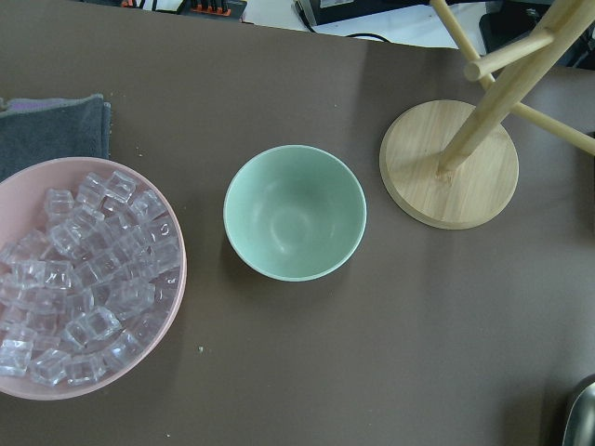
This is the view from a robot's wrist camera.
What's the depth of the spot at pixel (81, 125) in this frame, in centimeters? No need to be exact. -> I'd say 48 cm.
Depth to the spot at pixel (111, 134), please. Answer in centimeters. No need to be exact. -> That's 49 cm.
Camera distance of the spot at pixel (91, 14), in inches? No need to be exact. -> 21 in.
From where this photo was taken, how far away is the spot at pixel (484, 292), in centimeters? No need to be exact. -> Roughly 44 cm.
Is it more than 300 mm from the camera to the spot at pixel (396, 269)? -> yes
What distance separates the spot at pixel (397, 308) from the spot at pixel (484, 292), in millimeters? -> Roughly 92 mm in a straight line.
